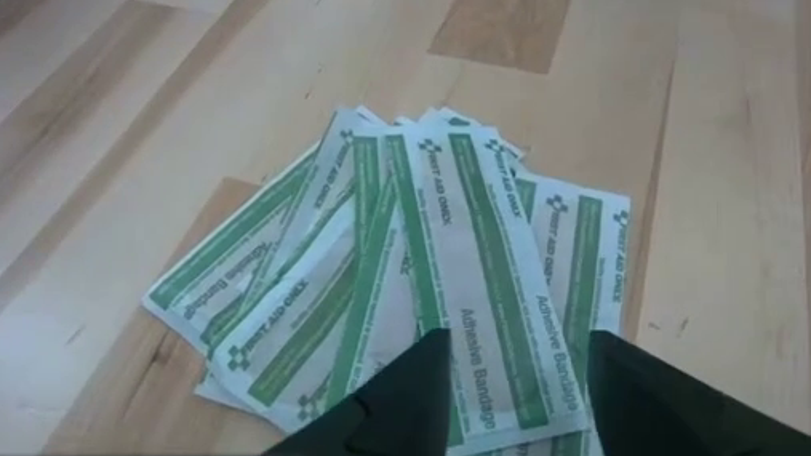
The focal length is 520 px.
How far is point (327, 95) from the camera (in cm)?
18.5
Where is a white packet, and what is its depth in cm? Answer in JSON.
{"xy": [479, 280], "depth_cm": 14.0}
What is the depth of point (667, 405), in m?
0.072
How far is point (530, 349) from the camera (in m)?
0.133
